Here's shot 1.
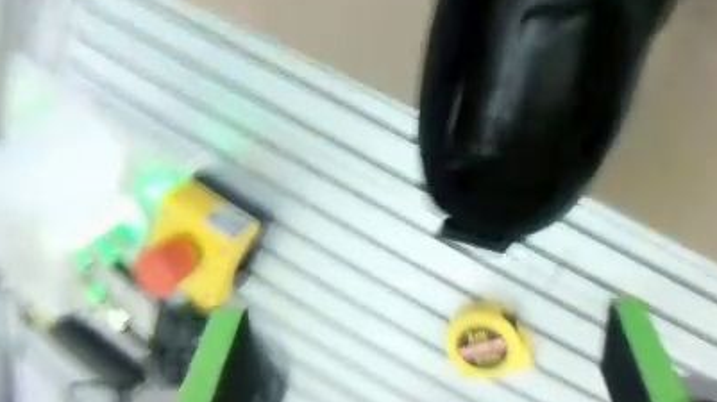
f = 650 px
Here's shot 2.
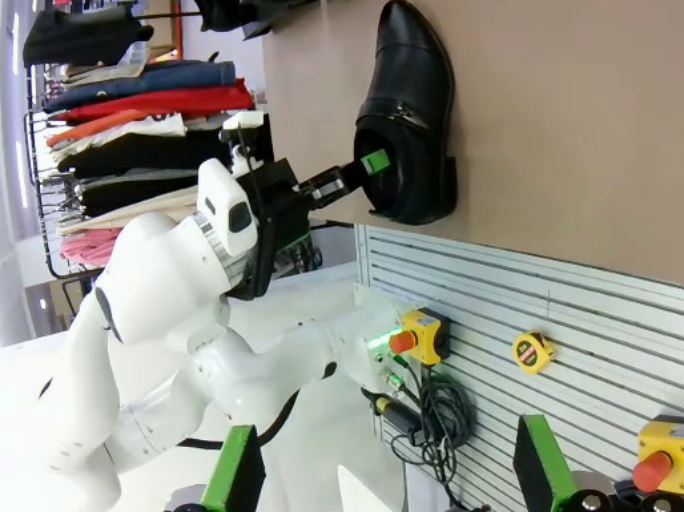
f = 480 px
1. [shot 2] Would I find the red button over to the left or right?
Right
